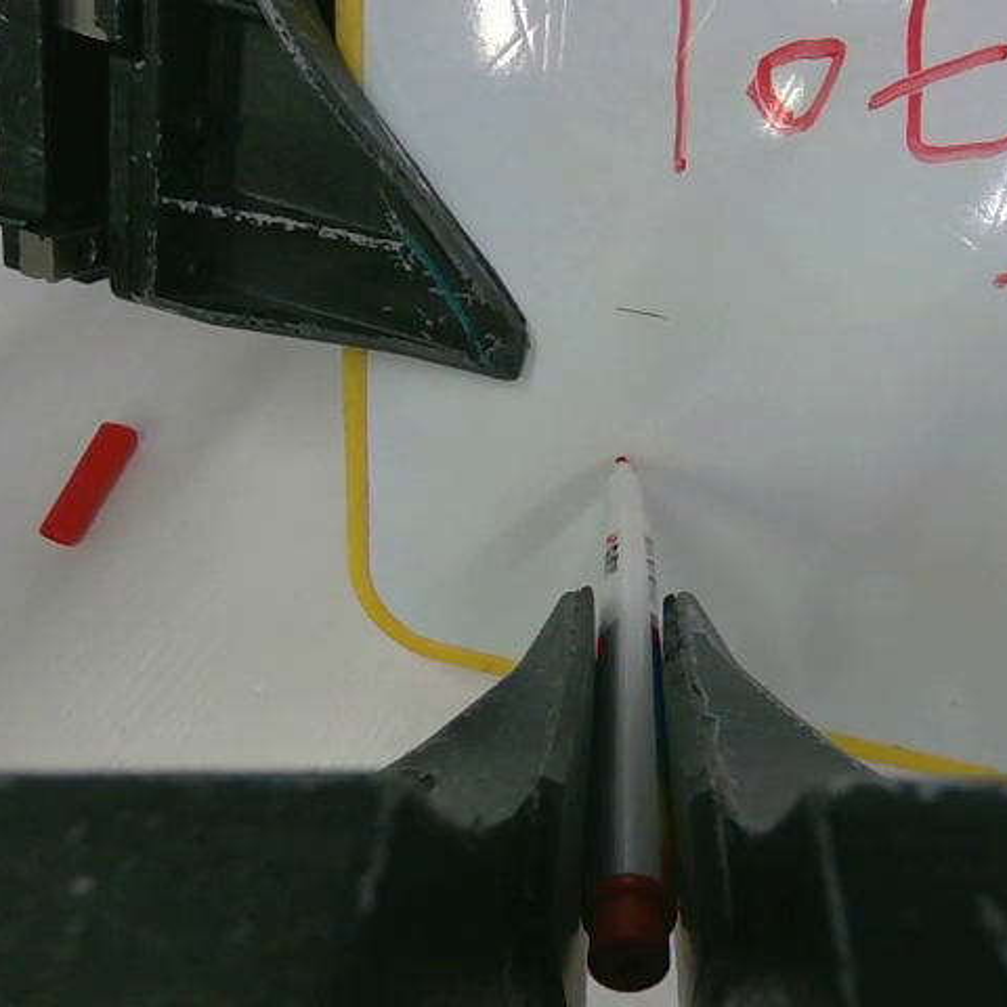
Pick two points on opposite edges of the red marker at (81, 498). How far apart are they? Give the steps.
True size ≈ 4.5 cm
Opposite edges: (55, 543), (125, 426)
Apparent size = √((125 − 55)² + (543 − 426)²) = 136 px
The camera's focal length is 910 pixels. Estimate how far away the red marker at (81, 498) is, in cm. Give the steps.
Depth = focal length × true size / apparent size = 910 × 4.5 / 136 = 30.1 cm
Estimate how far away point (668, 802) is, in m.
0.099
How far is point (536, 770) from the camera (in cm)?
7.7
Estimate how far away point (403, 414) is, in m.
0.236
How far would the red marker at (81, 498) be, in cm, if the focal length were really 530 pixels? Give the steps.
Depth = focal length × true size / apparent size = 530 × 4.5 / 136 = 17.5 cm
